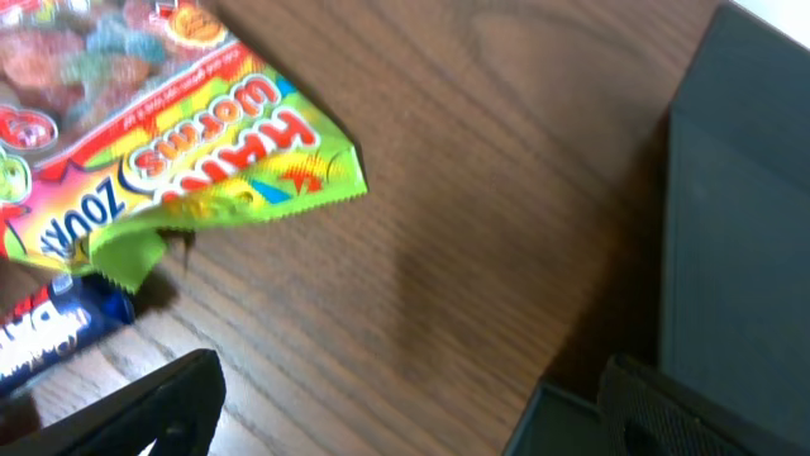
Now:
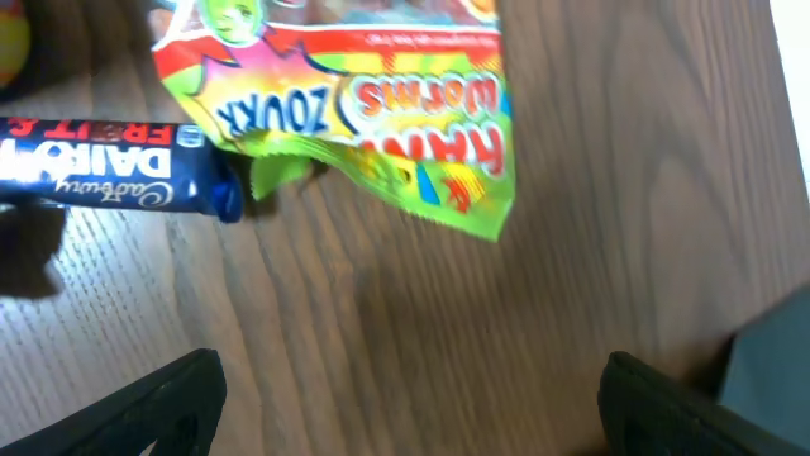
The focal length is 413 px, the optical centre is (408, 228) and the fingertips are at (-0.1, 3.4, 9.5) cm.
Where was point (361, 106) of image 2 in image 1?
[146, 172]
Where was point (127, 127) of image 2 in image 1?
[16, 304]
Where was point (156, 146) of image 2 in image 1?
[39, 304]
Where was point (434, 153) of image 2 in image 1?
[234, 164]
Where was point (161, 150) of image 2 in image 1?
[44, 304]
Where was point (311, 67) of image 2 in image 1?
[88, 173]
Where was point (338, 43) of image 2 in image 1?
[100, 143]
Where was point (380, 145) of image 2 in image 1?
[179, 188]
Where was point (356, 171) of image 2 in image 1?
[186, 220]
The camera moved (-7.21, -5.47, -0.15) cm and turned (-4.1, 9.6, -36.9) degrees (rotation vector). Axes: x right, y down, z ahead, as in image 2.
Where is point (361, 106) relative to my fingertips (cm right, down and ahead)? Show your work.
In image 1: (146, 172)
Lens distortion: small
Without the rotation = (146, 172) rotated by (4.1, -9.6, 36.9) degrees = (147, -58)
Shift in x = 147 - 361 = -214 px
Pixels from centre = 147 - 408 = -261 px
Depth = (focal length * move right - pixels from centre * move ahead) / shift = (413 * (-7.21) - (-261) * (-0.15)) / (-214) = (-2977.73 - 39.15) / (-214) = -3016.88 / (-214) = 14.1 cm
Right of the camera = (x - centre x) * depth / focal length = (361 - 408) * 14.1 / 413 = -1.6 cm
Down from the camera = (y - centre y) * depth / focal length = (106 - 228) * 14.1 / 413 = -4.2 cm
Offset = (right, down, depth) - fingertips = (-1.6, -4.2, 14.1) - (-0.1, 3.4, 9.5) = (-1.5, -7.6, 4.6) cm
Is that point where the fingertips would close? no
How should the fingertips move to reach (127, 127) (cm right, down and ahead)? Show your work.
In image 1: (16, 304)
Lens distortion: small
Without the rotation = (16, 304) rotated by (4.1, -9.6, 36.9) degrees = (-92, -41)
Shift in x = -92 - 127 = -219 px
Pixels from centre = -92 - 408 = -500 px
Depth = (focal length * move right - pixels from centre * move ahead) / shift = (413 * (-7.21) - (-500) * (-0.15)) / (-219) = (-2977.73 - 75) / (-219) = -3052.73 / (-219) = 13.9 cm
Right of the camera: about -9.6 cm
Down from the camera: about -3.5 cm
Offset = (right, down, depth) - fingertips = (-9.6, -3.5, 13.9) - (-0.1, 3.4, 9.5) = (-9.5, -6.9, 4.4) cm
Is that point where the fingertips would close? no
